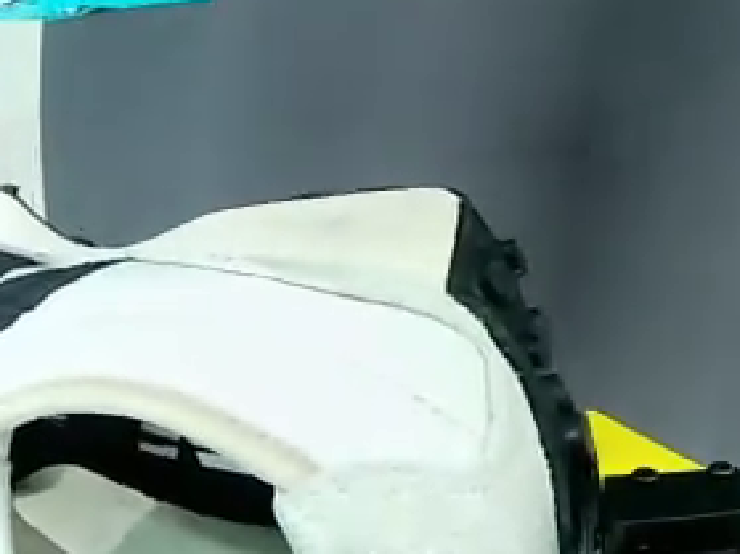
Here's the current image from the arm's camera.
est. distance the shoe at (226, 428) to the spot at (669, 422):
48.0 centimetres
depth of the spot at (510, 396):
8.4 centimetres
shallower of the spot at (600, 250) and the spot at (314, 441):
the spot at (314, 441)
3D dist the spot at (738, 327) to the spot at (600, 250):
14.1 centimetres
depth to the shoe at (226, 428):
7.5 centimetres
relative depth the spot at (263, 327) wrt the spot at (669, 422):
-36.0 centimetres
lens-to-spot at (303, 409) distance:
7.5 centimetres
